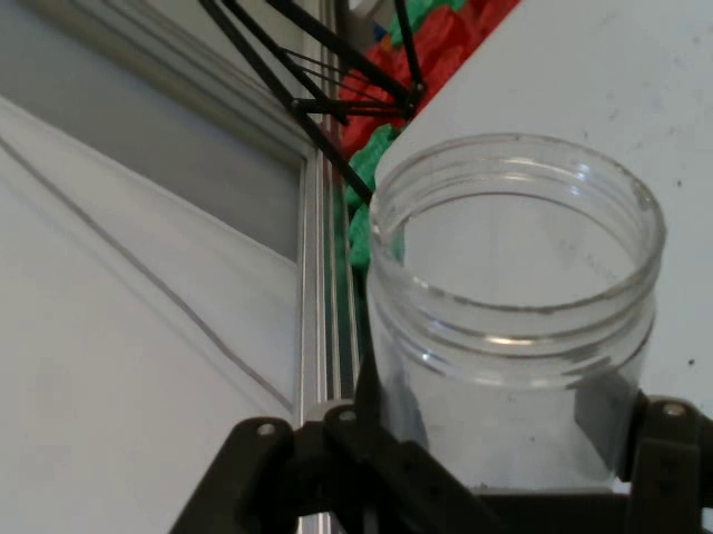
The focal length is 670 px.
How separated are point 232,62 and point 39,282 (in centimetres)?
61.9

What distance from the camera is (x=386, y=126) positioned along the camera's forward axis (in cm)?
99.3

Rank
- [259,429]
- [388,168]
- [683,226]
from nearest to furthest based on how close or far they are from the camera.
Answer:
[259,429] < [683,226] < [388,168]

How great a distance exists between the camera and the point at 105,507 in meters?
0.55

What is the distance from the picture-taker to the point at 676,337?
377 millimetres

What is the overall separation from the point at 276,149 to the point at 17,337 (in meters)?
0.60

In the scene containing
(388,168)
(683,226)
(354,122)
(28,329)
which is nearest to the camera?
(683,226)

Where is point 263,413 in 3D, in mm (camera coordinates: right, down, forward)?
(-100, 158, 732)

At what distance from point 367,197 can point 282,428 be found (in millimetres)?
698

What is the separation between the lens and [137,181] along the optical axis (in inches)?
33.22

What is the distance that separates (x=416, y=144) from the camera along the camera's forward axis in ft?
2.51

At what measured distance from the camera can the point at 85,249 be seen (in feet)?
2.37

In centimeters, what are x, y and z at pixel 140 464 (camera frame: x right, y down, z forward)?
(-19.0, 17.4, 60.0)

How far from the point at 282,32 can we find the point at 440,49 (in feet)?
1.93

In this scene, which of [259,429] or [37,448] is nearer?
[259,429]

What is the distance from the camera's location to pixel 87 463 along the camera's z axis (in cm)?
56.9

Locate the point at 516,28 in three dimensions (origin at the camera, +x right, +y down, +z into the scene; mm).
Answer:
(166, -250, 706)

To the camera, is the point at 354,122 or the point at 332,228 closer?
the point at 332,228

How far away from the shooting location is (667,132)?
457 mm

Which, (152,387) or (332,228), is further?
(332,228)

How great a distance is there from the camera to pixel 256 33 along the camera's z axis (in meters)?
0.94

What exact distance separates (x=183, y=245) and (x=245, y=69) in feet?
1.55

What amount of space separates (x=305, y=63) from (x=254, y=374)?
0.77 metres
